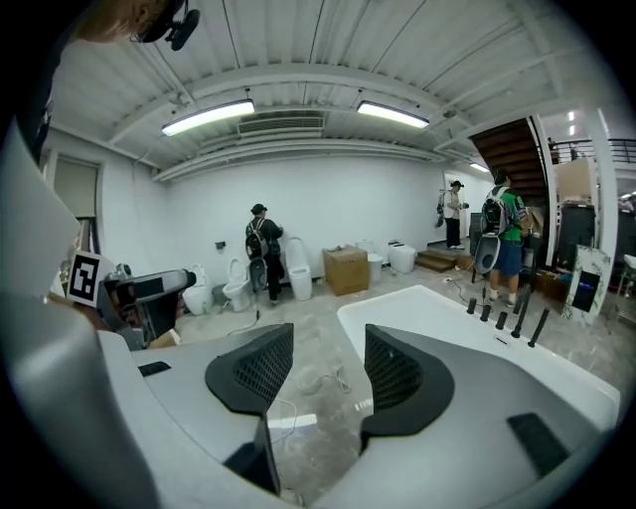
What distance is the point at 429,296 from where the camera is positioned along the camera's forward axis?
0.935m

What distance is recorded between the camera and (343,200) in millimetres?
2933

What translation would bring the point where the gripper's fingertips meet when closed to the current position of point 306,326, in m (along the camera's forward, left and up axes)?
(1.571, 0.223, -0.814)

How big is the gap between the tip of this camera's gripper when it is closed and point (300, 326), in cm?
180.8

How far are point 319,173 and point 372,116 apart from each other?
140.8 cm

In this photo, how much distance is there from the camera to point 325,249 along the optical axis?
3000 millimetres

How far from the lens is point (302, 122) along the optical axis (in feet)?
5.875

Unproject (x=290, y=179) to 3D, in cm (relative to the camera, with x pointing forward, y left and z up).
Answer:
(264.1, 66.7, 140.5)

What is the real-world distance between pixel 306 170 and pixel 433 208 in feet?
11.232

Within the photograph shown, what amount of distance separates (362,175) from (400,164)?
115.1 cm

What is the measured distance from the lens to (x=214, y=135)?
5.726 ft

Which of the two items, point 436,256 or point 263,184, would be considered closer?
point 263,184

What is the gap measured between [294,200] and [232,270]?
1.703 m

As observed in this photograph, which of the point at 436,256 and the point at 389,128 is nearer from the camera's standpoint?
the point at 389,128

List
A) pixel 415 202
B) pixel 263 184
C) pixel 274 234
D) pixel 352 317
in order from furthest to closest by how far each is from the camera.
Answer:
pixel 415 202
pixel 263 184
pixel 274 234
pixel 352 317

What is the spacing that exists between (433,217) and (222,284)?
532.4 centimetres

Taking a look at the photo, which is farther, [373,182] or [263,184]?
[373,182]

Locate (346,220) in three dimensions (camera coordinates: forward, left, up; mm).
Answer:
(3011, -416, 682)

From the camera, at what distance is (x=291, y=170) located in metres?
2.616

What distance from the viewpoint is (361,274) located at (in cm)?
233.6

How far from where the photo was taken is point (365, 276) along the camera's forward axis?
2.360m

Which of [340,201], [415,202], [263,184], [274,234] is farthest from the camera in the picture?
[415,202]

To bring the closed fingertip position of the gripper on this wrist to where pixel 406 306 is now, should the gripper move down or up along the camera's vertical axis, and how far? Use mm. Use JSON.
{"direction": "down", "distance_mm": 318}

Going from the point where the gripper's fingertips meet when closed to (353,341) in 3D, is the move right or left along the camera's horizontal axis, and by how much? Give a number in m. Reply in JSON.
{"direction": "right", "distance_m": 0.149}

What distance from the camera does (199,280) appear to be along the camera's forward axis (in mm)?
2176

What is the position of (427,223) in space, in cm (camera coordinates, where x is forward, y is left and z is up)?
(351.5, -269.9, 80.8)

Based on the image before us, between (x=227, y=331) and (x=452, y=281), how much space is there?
11.661 feet
